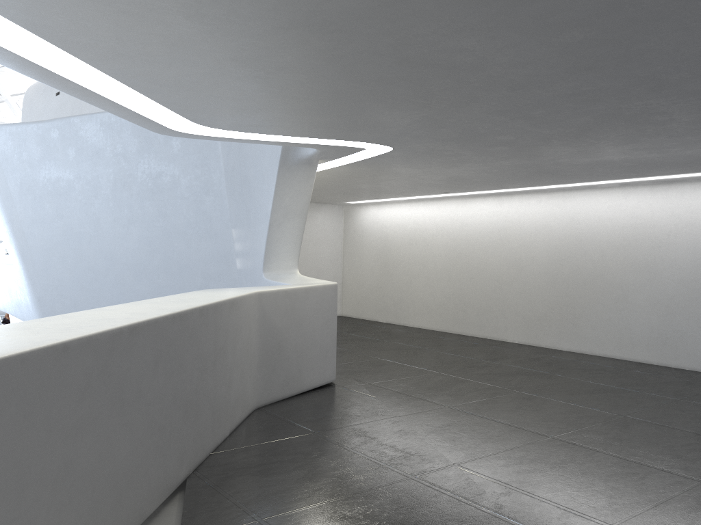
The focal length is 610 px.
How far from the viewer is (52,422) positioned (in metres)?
3.69

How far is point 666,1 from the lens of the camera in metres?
3.91

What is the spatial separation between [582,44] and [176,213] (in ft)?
38.8

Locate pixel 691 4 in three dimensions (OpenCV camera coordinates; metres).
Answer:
(2.23, -1.69, 3.96)

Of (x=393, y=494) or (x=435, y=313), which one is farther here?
(x=435, y=313)

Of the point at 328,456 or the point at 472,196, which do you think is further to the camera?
the point at 472,196

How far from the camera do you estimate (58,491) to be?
12.4ft

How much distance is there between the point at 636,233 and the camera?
1312 centimetres

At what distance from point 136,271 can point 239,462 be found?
10168 millimetres

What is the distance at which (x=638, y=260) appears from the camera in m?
13.1

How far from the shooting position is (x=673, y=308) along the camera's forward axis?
1253cm

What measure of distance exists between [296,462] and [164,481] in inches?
59.7

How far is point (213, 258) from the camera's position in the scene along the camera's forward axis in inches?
566

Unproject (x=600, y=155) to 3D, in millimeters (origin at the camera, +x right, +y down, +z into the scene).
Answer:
(3964, -1697, 9617)

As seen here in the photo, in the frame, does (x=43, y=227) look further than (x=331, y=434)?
Yes

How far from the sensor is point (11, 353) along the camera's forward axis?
334cm

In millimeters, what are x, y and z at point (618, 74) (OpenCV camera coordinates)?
(2420, -1697, 5481)

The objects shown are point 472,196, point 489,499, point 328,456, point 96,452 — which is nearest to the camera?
point 96,452

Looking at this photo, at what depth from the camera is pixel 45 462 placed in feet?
11.9

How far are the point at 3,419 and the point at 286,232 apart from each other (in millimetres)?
8613

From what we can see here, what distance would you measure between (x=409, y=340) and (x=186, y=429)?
10090 mm

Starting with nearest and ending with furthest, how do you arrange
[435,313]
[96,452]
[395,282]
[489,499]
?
[96,452] → [489,499] → [435,313] → [395,282]

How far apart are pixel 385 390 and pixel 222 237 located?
623 cm
